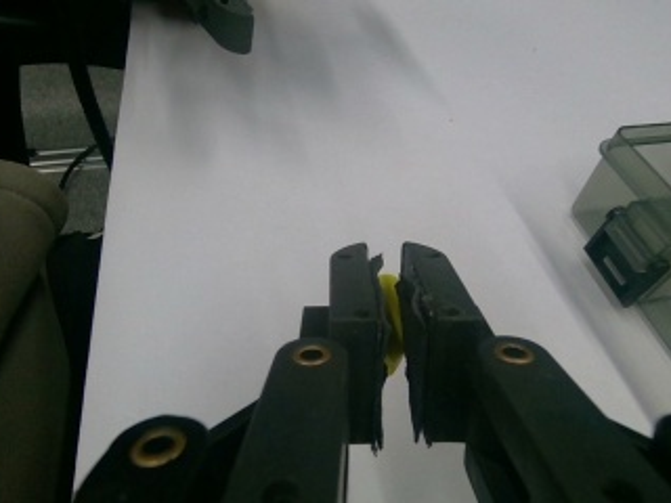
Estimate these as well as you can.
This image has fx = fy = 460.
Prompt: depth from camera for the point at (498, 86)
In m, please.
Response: 0.256 metres

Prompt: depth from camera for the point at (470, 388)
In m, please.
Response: 0.073 metres

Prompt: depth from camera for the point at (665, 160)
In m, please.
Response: 0.177 metres

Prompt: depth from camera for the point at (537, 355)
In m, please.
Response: 0.067 metres

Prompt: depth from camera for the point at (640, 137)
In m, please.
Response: 0.164 metres

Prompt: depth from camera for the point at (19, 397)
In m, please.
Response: 0.155 metres

